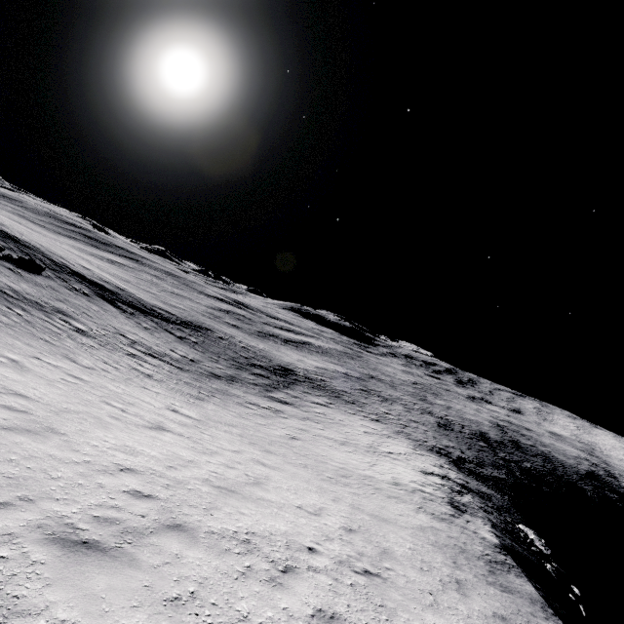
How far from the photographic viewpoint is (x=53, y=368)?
12031 mm

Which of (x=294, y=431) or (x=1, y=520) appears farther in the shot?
(x=294, y=431)

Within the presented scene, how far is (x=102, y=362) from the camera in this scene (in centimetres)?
1683

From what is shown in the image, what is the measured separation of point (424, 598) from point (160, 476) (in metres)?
6.72

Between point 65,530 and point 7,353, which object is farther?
point 7,353

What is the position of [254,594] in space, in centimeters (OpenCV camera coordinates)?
(-90, 446, 493)

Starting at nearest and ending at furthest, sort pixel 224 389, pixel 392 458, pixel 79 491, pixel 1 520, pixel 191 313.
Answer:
pixel 1 520
pixel 79 491
pixel 392 458
pixel 224 389
pixel 191 313

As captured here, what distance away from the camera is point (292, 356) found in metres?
54.6

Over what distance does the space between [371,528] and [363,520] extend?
48 cm

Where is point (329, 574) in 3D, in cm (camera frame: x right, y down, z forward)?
(35, 537, 638)

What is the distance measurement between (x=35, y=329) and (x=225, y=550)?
54.4 feet

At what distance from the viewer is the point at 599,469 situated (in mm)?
55250

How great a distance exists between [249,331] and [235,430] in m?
47.1

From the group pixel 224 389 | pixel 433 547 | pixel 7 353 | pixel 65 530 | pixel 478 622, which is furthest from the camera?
pixel 224 389

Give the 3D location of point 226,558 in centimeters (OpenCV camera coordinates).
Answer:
(-151, 435, 551)

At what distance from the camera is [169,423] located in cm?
1220

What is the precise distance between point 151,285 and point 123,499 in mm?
62808

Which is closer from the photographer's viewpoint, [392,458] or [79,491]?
[79,491]

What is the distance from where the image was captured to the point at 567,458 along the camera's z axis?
54.1 meters

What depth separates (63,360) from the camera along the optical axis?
1376 centimetres

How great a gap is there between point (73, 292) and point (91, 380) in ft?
63.9

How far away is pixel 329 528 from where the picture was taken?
8.59 m

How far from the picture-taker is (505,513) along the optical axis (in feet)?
78.3
